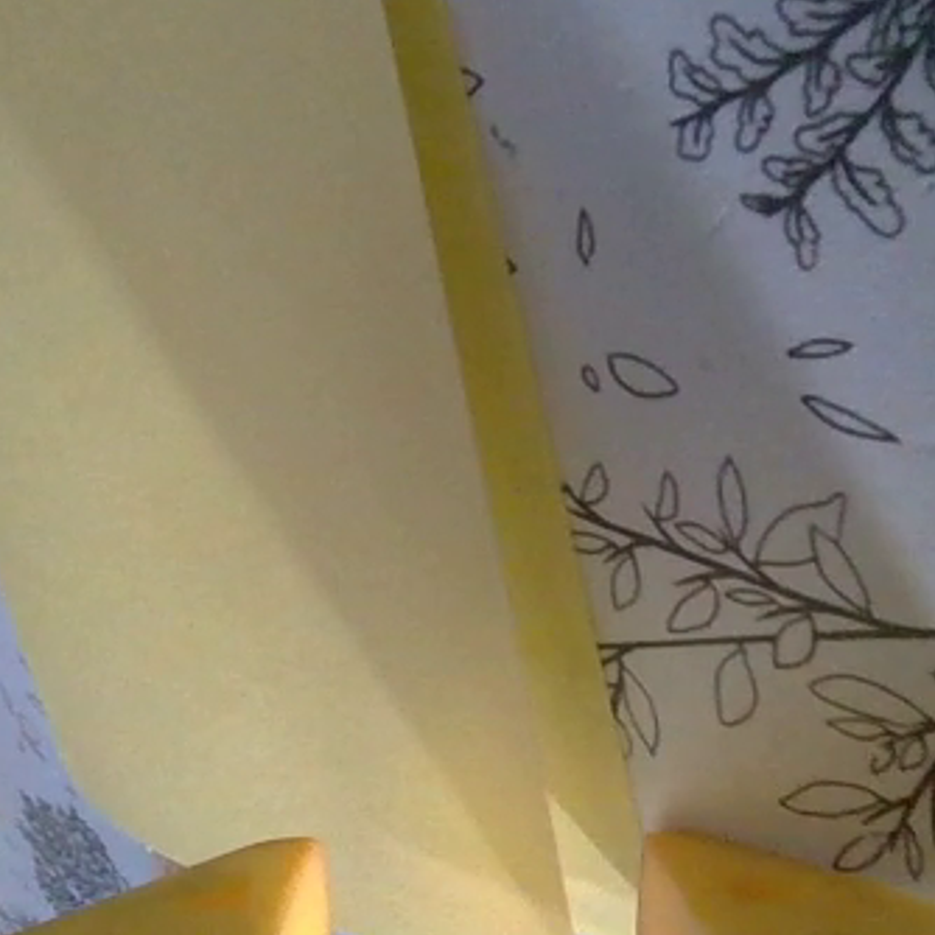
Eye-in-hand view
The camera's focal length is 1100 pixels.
To line the gripper up with the pale-yellow paper at pixel 102,32, it needs to move 1.3 inches left.
For the jaws to point directly at the pale-yellow paper at pixel 102,32, the camera frame direction is up.
Moving straight along its axis, the tool tip reaches the level of the pale-yellow paper at pixel 102,32 after 1.2 inches.
